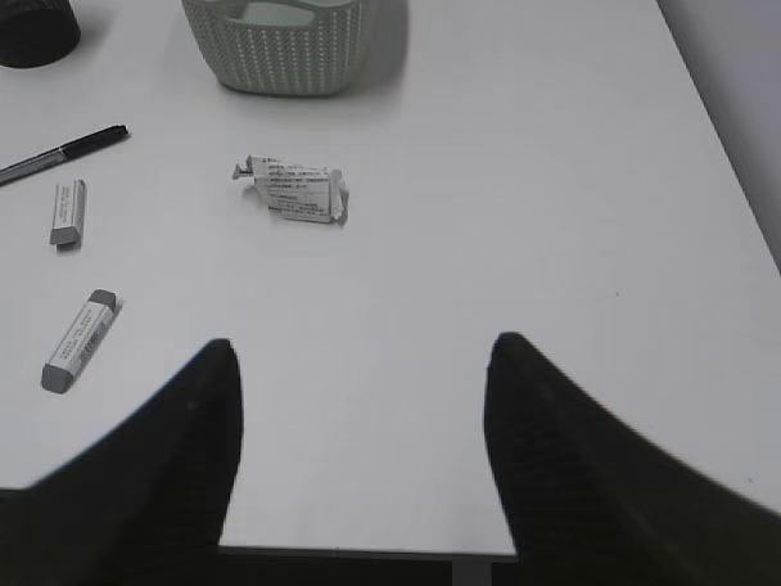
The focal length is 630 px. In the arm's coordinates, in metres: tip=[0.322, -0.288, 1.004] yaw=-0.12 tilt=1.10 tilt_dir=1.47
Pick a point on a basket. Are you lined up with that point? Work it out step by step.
Basket: pixel (280, 32)
Going straight down, the gripper lands: below the picture
Error right in the picture ≈ -0.061 m
Error up in the picture ≈ 0.363 m
Picture right, in the arm's axes = (cos(yaw), sin(yaw)) = (cos(-0.12), sin(-0.12)) = (0.993, -0.120)
Picture up, in the arm's axes = (-sin(yaw), cos(yaw)) = (0.120, 0.993)
Move = error right × picture right + error up × picture up = -0.061 × (0.993, -0.120) + 0.363 × (0.120, 0.993) = (-0.017, 0.368) m
New position = tip + move = (0.322, -0.288) + (-0.017, 0.368) = (0.305, 0.080) m
Length of the move = √((-0.017)² + 0.368²) = 0.368 m
Lined up (within 0.02 m)? 0.368 ≥ 0.02, so no
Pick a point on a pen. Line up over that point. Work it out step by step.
Pen: pixel (111, 135)
Going straight down, the gripper lands: below the picture
Error right in the picture ≈ -0.196 m
Error up in the picture ≈ 0.324 m
Picture right, in the arm's axes = (cos(yaw), sin(yaw)) = (cos(-0.12), sin(-0.12)) = (0.993, -0.120)
Picture up, in the arm's axes = (-sin(yaw), cos(yaw)) = (0.120, 0.993)
Move = error right × picture right + error up × picture up = -0.196 × (0.993, -0.120) + 0.324 × (0.120, 0.993) = (-0.156, 0.345) m
New position = tip + move = (0.322, -0.288) + (-0.156, 0.345) = (0.166, 0.057) m
Length of the move = √((-0.156)² + 0.345²) = 0.379 m
Lined up before the move (within 0.02 m)? 0.379 ≥ 0.02, so no
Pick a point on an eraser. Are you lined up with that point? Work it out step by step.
Eraser: pixel (68, 207)
Going straight down, the gripper lands: below the picture
Error right in the picture ≈ -0.206 m
Error up in the picture ≈ 0.246 m
Picture right, in the arm's axes = (cos(yaw), sin(yaw)) = (cos(-0.12), sin(-0.12)) = (0.993, -0.120)
Picture up, in the arm's axes = (-sin(yaw), cos(yaw)) = (0.120, 0.993)
Move = error right × picture right + error up × picture up = -0.206 × (0.993, -0.120) + 0.246 × (0.120, 0.993) = (-0.175, 0.269) m
New position = tip + move = (0.322, -0.288) + (-0.175, 0.269) = (0.147, -0.019) m
Length of the move = √((-0.175)² + 0.269²) = 0.321 m
Lined up (within 0.02 m)? 0.321 ≥ 0.02, so no
